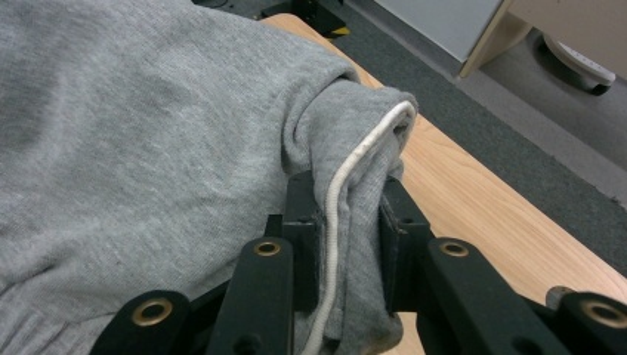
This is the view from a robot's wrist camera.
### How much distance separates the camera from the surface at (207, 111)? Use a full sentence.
From where the picture was taken, the surface at (207, 111) is about 130 mm away.

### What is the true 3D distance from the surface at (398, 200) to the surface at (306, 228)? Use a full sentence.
A string stretched from the surface at (398, 200) to the surface at (306, 228) would measure 27 mm.

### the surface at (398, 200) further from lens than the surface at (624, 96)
no

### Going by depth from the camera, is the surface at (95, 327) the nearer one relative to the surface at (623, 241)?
yes

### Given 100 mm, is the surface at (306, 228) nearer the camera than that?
yes

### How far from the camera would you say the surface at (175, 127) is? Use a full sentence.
Along the camera's viewing axis, the surface at (175, 127) is 128 mm out.

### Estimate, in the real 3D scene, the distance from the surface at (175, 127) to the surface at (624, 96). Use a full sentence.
From the surface at (175, 127) to the surface at (624, 96) it is 2103 mm.

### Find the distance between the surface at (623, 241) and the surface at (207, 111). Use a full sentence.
The estimated distance from the surface at (207, 111) to the surface at (623, 241) is 1460 mm.

